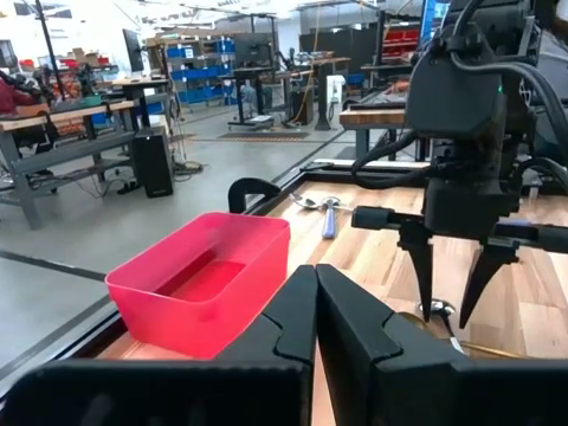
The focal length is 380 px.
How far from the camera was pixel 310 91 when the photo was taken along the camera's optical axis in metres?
5.13

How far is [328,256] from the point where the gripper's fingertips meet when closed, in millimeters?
395

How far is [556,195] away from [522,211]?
0.337 ft

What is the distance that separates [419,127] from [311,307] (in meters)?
0.21

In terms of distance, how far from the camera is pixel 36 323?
1875mm

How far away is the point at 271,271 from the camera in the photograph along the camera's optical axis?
40.4 centimetres

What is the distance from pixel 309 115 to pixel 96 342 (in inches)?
203.50

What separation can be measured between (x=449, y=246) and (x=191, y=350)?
347mm

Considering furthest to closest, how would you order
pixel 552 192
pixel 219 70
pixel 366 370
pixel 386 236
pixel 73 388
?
pixel 219 70 → pixel 552 192 → pixel 386 236 → pixel 366 370 → pixel 73 388

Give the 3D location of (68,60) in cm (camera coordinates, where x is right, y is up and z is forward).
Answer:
(-215.3, 151.5, 379.6)

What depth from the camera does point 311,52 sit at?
492.7cm

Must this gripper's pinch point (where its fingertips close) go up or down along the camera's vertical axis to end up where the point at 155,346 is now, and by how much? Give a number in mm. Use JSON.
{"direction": "down", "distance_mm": 105}

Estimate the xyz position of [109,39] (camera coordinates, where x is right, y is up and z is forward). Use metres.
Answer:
(-2.053, 2.038, 4.487)

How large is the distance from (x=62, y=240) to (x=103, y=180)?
1.46 meters

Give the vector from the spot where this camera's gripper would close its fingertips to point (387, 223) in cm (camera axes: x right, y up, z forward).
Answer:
(8.1, 1.1, 22.9)

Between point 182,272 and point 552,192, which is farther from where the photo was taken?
point 552,192

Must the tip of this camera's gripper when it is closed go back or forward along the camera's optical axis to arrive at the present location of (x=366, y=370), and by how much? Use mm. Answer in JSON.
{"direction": "back", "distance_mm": 46}

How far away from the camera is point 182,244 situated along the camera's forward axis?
45.7 centimetres

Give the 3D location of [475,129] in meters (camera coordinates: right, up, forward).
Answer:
(0.119, 0.052, 0.239)

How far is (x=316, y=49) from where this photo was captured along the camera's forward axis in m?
4.87

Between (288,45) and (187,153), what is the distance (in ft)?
6.34

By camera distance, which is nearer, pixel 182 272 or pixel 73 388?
pixel 73 388

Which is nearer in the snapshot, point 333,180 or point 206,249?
point 206,249

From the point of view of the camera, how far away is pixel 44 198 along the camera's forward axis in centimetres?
375.7

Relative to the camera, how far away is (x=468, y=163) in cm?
27.2

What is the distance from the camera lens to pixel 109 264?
238.4 cm

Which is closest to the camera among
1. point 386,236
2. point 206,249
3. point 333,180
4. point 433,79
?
point 433,79
